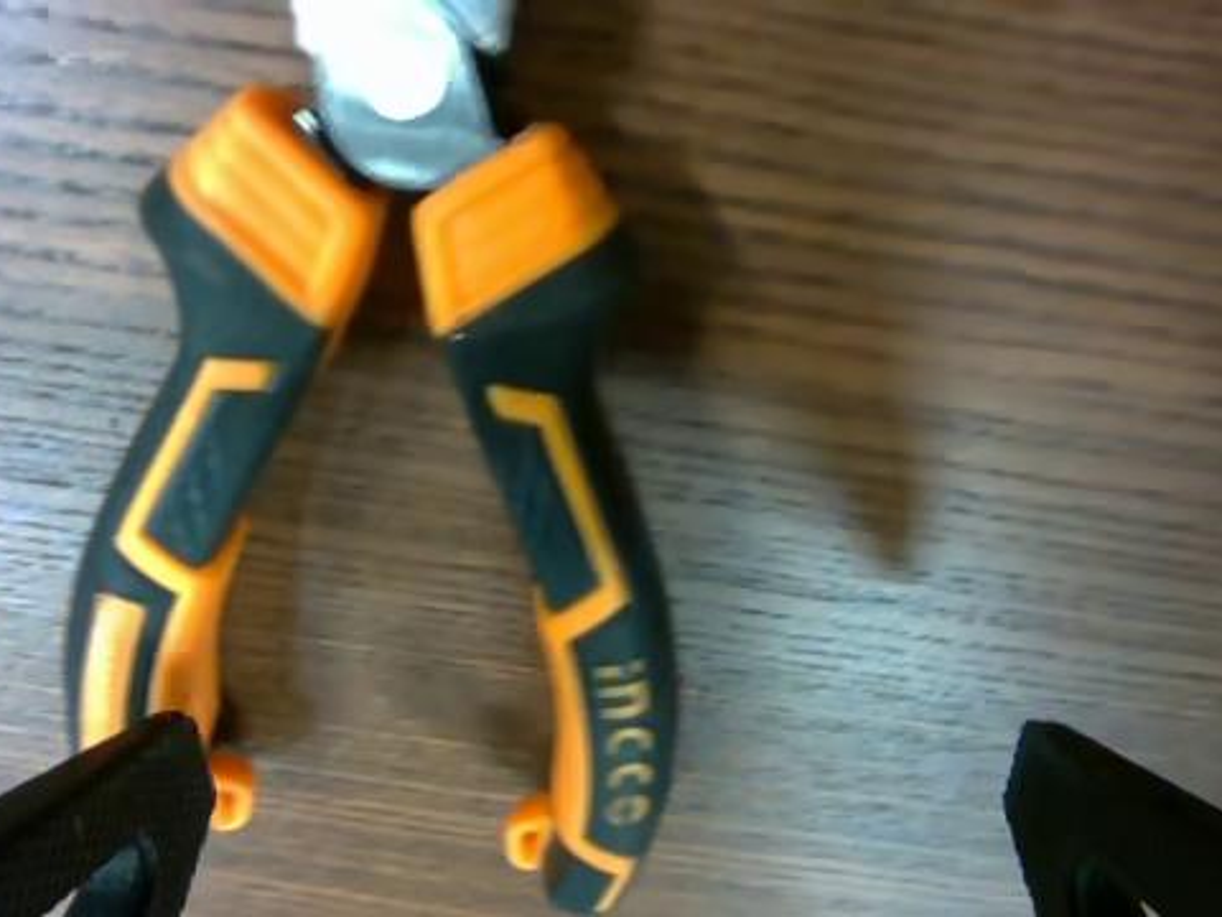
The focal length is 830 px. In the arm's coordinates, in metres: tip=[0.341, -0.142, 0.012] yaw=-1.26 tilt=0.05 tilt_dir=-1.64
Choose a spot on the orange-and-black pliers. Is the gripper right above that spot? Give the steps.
Orange-and-black pliers: at (266, 202)
Where the gripper would land: (608, 742)
Error right in the picture ≈ -0.030 m
Error up in the picture ≈ 0.061 m
Picture right, in the arm's axes = (cos(yaw), sin(yaw)) = (cos(-1.26), sin(-1.26)) = (0.306, -0.952)
Picture up, in the arm's axes = (-sin(yaw), cos(yaw)) = (0.952, 0.306)
Move = error right × picture right + error up × picture up = -0.030 × (0.306, -0.952) + 0.061 × (0.952, 0.306) = (0.049, 0.047) m
Goal = tip + move = (0.341, -0.142) + (0.049, 0.047) = (0.390, -0.095) m
Distance to move = √(0.049² + 0.047²) = 0.068 m
Lined up (within 0.02 m)? 0.068 ≥ 0.02, so no
